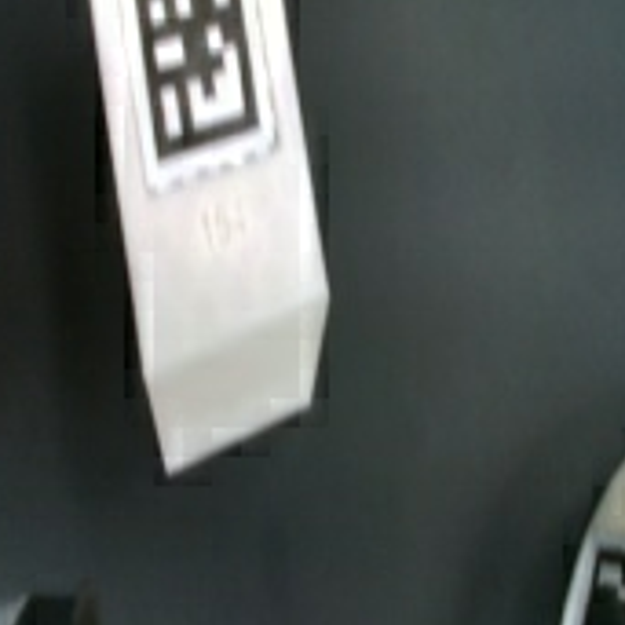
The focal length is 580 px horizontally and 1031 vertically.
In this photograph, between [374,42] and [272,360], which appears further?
[374,42]

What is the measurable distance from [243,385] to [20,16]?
0.08m

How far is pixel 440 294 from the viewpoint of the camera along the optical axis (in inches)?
5.94

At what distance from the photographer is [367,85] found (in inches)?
6.01

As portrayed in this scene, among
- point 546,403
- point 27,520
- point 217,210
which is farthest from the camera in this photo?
point 546,403

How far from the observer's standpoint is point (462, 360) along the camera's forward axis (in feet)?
0.49

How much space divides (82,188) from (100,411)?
3.0cm

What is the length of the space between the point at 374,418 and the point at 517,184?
5.5 centimetres

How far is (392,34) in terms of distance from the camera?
0.16 metres

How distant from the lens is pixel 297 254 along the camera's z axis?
0.355ft

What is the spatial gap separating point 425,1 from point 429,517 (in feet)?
0.25

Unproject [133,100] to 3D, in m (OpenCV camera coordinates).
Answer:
(-0.033, -0.022, 0.106)

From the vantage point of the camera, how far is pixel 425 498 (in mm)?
145

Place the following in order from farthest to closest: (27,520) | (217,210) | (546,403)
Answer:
(546,403) → (27,520) → (217,210)

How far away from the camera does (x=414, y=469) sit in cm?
14.5

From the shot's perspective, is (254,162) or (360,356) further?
(360,356)

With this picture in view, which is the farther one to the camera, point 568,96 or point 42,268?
point 568,96

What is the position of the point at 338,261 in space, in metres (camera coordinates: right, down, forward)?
(0.007, -0.007, 0.147)

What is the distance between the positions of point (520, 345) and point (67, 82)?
120 millimetres

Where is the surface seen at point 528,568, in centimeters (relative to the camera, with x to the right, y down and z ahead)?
(5.5, 3.7, 14.7)

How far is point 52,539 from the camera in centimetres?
12.8

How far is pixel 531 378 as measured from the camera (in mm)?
153
